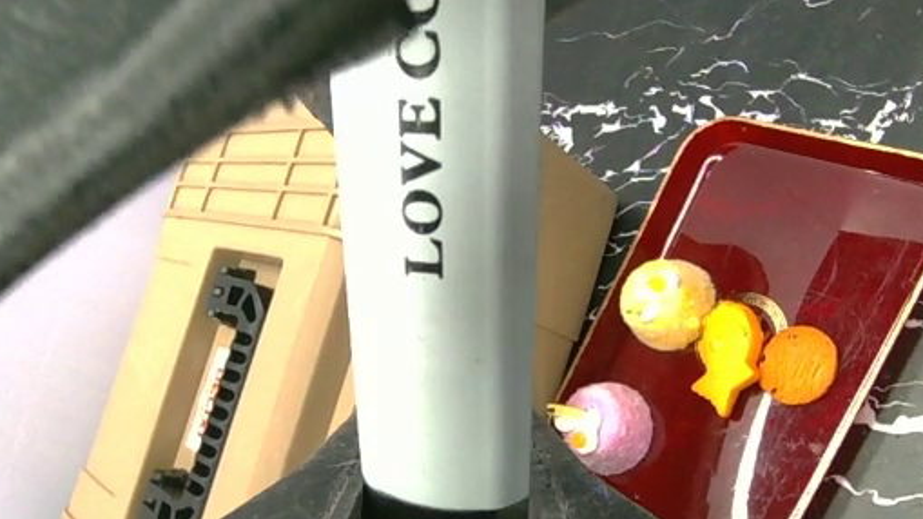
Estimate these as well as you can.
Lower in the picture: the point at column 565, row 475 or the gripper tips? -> the point at column 565, row 475
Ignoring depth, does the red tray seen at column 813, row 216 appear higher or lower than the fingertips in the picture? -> higher
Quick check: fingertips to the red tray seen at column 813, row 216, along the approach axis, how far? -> around 24.6 cm
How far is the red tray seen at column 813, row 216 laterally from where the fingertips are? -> right 19.9 cm
